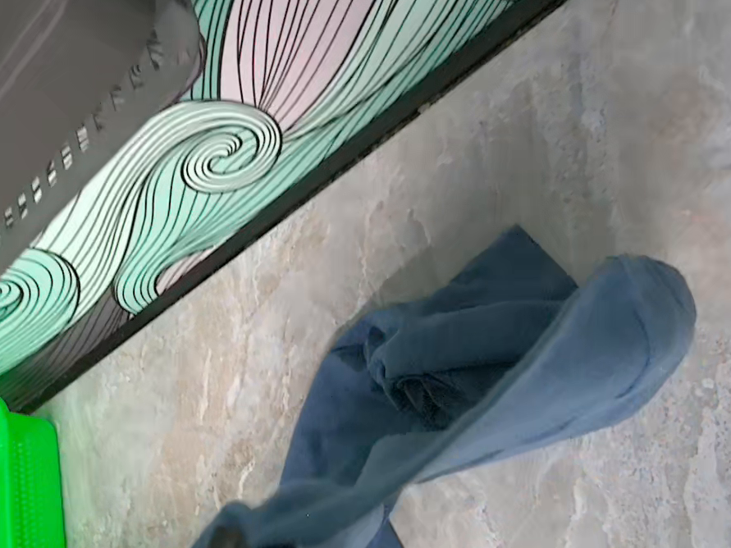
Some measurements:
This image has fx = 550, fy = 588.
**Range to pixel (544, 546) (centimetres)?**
It's about 44.9 centimetres away.

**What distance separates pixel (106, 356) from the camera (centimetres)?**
It's about 67.5 centimetres away.

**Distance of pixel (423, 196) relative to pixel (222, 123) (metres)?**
Close to 0.190 metres.

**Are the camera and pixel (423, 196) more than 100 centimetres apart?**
nope

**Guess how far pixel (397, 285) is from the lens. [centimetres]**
Somewhere near 51.9 centimetres.

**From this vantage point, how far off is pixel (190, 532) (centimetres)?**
58.4 centimetres or so.

